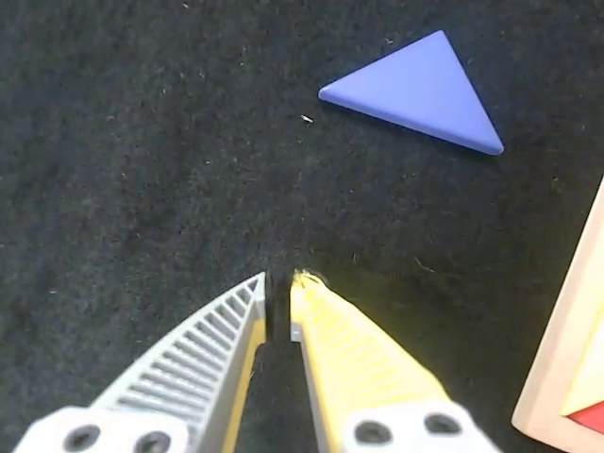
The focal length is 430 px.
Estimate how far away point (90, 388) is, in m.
0.147
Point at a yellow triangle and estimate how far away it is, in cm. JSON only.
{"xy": [586, 394], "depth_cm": 14.5}
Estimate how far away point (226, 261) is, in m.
0.149
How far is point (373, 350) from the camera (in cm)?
9.6
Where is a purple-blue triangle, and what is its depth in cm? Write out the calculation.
Location: (418, 89)
Opposite edges: (408, 128), (440, 31)
Size in pixels = sqrt((440 - 408)^2 + (128 - 31)^2) = 102 px
Physical size: about 3.4 cm
Depth = focal length * physical size / size in pixels = 430 * 3.4 / 102 = 14.3 cm
